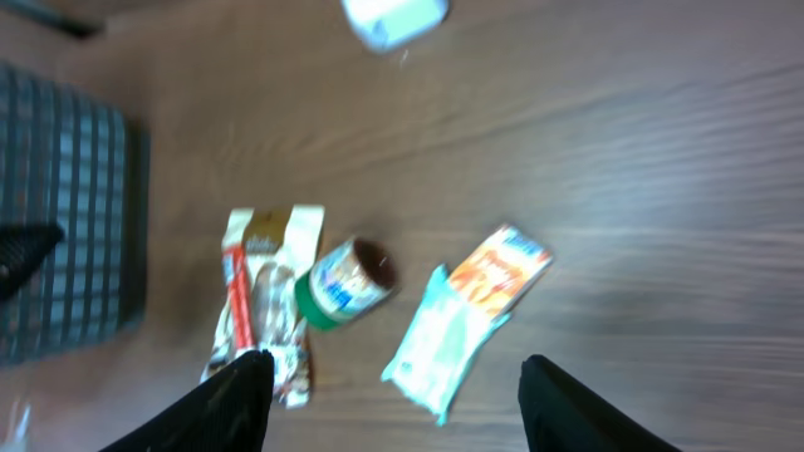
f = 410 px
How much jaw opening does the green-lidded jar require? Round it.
6 cm
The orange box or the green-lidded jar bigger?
The green-lidded jar
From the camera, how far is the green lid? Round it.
40 cm
